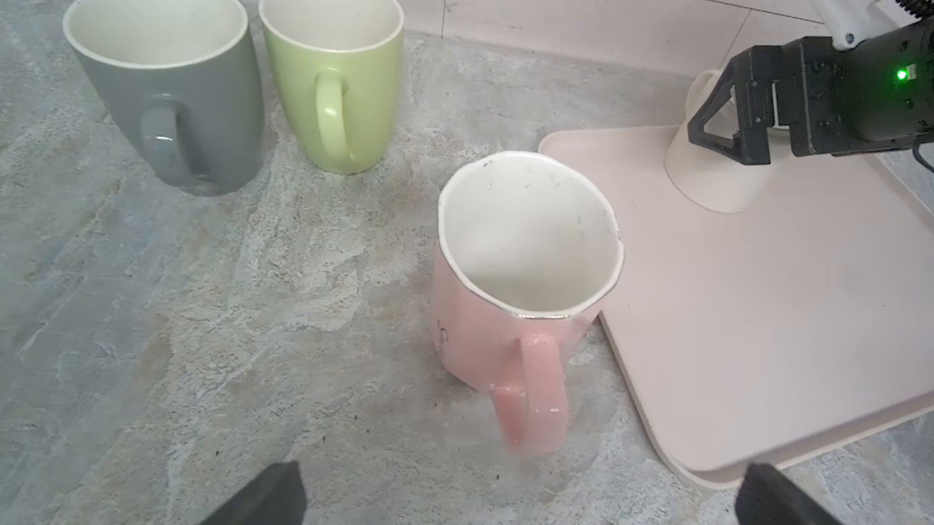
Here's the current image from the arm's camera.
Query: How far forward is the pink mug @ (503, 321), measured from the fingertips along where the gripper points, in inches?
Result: 3.2
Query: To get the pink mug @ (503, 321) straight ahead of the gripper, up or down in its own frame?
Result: down
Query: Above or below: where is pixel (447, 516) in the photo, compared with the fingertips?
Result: below
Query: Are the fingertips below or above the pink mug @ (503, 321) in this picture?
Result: below
